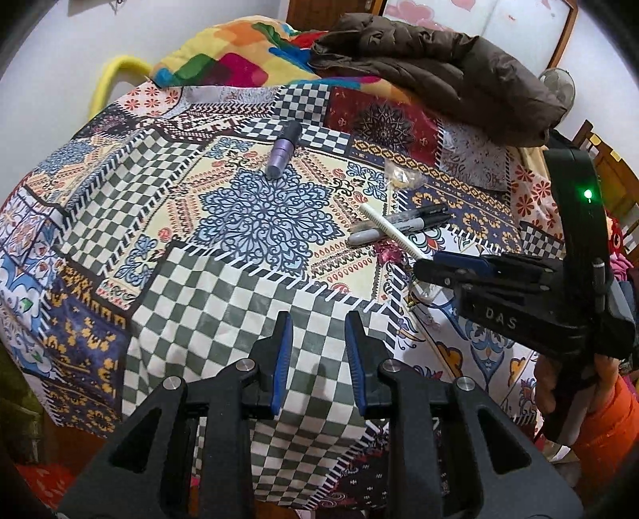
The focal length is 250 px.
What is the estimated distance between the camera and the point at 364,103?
355mm

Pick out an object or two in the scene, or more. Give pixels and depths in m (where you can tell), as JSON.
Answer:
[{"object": "brown padded jacket", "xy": [439, 72], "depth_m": 0.297}, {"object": "orange sleeve", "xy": [599, 419]}, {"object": "bright quilt", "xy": [240, 60], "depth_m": 0.405}, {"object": "standing fan", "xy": [557, 86]}, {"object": "razor", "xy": [393, 234], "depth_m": 0.209}]

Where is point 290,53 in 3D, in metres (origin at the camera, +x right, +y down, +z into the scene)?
(-0.076, -0.524, 0.465)

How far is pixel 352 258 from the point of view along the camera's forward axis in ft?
0.67

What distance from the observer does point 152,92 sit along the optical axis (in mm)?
399

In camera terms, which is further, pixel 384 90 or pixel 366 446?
pixel 384 90

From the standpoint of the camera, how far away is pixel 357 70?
1.181ft

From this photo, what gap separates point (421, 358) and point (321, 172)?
0.686 ft

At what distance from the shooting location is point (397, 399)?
0.06 metres

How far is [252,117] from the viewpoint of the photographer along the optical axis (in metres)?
0.32

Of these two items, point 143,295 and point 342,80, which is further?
point 342,80

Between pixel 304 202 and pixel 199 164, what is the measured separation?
13.7 centimetres

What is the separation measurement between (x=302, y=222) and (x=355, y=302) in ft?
0.28

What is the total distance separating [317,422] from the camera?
138mm

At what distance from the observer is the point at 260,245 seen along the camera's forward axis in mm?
198

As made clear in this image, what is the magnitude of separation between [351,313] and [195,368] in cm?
11.2

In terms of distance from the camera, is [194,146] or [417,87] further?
[417,87]

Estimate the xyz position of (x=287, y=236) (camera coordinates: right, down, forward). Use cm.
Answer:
(-2.7, -1.8, 20.7)
